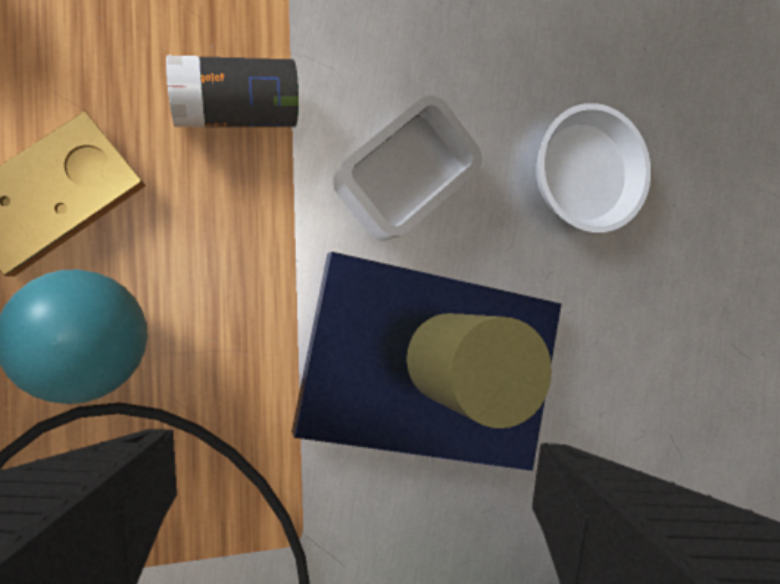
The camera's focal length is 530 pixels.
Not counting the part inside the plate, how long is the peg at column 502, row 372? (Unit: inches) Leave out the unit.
2.4

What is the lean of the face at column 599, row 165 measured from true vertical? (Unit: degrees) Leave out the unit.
90

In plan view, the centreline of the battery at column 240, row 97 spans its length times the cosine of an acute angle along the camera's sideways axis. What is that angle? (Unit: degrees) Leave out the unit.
5

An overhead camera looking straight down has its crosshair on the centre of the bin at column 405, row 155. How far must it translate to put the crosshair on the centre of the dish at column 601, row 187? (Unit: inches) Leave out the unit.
4.7

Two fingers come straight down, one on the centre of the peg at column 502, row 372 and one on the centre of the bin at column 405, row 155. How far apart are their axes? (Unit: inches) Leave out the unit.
4.2

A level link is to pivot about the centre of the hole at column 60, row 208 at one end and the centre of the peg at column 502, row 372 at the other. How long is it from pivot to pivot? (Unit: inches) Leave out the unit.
8.3

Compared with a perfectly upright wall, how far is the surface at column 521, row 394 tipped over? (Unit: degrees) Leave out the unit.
90

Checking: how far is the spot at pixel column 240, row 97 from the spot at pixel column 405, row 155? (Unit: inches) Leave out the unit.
3.8

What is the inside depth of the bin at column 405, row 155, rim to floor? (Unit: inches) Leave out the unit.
0.7

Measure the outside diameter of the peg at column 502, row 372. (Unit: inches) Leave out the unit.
2.0

